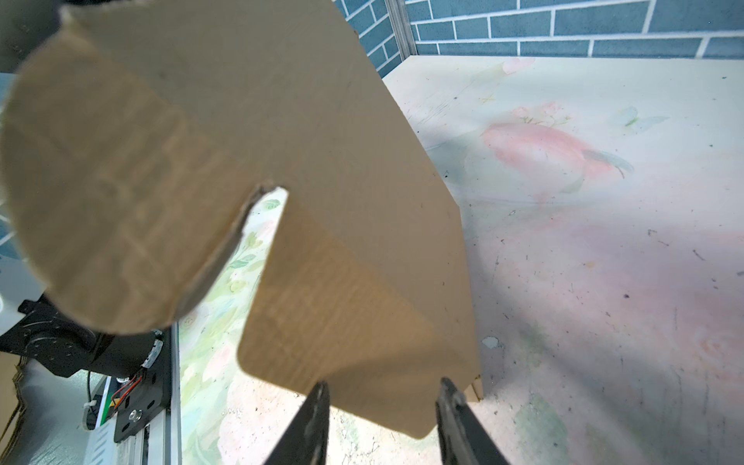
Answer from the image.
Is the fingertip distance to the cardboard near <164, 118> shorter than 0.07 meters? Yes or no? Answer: No.
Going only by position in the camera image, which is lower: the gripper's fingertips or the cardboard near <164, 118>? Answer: The gripper's fingertips.
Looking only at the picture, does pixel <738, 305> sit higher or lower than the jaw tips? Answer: Higher.
